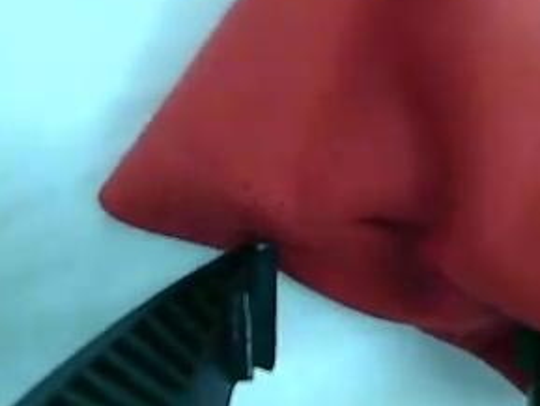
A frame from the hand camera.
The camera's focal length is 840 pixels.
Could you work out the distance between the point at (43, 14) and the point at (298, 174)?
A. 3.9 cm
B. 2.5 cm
A
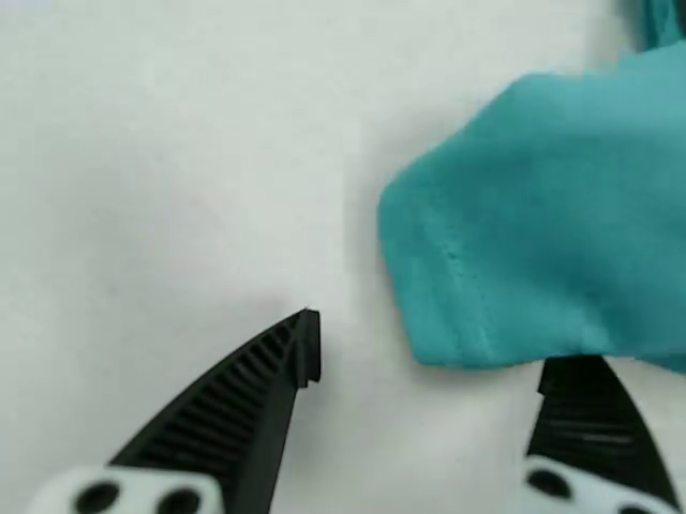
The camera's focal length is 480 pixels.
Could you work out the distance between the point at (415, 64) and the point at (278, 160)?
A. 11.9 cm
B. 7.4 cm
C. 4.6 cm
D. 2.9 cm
C
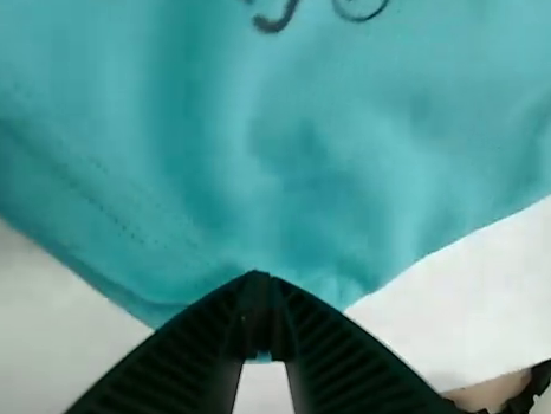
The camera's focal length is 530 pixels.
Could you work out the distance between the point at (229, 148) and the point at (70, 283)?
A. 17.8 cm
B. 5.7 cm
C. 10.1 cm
B
